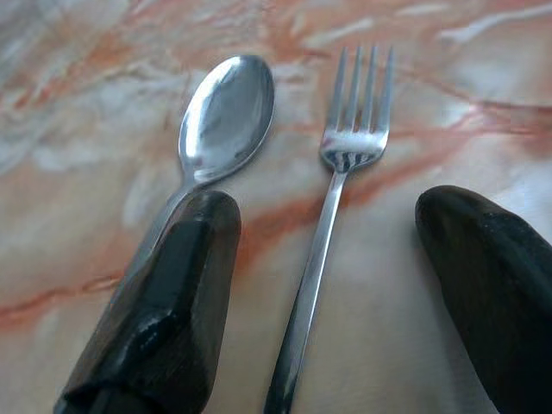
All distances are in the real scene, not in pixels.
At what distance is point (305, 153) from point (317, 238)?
39 mm

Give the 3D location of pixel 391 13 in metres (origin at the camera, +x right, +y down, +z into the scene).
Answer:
(0.060, -0.098, 0.176)

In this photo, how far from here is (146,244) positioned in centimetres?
13.0

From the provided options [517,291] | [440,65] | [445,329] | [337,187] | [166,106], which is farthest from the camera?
[166,106]

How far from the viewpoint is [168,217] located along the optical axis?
0.134 metres

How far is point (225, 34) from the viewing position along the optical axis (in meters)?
0.209

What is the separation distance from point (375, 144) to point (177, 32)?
0.552 ft

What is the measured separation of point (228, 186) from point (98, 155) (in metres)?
0.079

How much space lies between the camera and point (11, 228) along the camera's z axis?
15.7 cm

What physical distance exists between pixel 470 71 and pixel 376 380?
0.407ft

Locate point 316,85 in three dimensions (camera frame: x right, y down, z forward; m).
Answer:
(0.019, -0.054, 0.159)

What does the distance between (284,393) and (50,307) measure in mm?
94

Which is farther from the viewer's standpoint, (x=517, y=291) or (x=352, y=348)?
(x=352, y=348)

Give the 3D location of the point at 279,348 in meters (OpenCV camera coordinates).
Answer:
(0.001, 0.041, 0.098)

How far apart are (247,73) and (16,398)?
0.140 metres

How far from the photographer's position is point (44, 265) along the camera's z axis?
0.458 feet

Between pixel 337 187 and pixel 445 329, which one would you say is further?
pixel 337 187

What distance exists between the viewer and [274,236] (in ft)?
0.390

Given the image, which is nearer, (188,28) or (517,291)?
(517,291)

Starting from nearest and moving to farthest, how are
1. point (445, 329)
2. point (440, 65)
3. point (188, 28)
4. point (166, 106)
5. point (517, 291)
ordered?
point (517, 291), point (445, 329), point (440, 65), point (166, 106), point (188, 28)

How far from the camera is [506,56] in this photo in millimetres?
139

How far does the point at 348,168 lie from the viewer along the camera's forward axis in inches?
4.88

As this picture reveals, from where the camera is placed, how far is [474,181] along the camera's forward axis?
11.2 cm
